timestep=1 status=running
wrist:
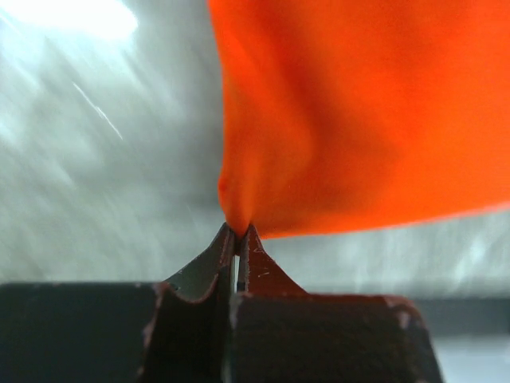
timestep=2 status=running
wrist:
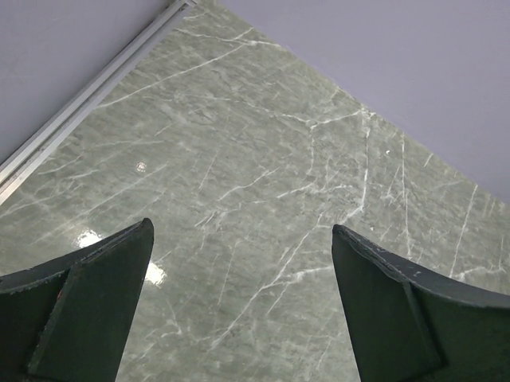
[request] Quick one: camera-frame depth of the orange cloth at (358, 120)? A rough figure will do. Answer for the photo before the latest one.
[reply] ~12 centimetres
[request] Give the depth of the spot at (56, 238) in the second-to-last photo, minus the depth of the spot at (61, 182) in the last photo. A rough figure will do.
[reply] -24 centimetres
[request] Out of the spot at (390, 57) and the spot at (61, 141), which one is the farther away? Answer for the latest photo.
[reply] The spot at (390, 57)
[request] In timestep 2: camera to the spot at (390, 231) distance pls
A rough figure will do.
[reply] ~59 centimetres
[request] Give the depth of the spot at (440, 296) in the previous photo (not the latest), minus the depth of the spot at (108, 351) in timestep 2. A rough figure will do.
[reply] 17 centimetres
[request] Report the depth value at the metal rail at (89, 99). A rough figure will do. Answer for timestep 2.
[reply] ~46 centimetres
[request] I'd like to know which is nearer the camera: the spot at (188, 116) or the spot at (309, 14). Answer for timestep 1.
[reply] The spot at (309, 14)
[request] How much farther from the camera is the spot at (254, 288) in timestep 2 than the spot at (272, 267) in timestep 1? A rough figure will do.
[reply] 35 centimetres
